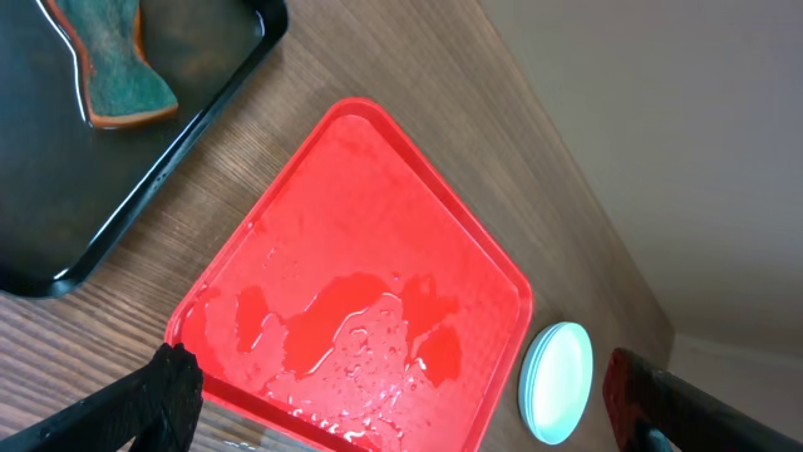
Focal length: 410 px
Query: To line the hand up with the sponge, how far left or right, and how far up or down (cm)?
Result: 17.6 cm to the left, then 3.2 cm up
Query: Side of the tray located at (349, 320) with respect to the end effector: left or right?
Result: Left
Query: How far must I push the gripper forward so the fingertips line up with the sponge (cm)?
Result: Around 19.9 cm
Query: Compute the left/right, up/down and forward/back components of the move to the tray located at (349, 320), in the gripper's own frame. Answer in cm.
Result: 5.2 cm to the left, then 18.9 cm down, then 25.2 cm forward
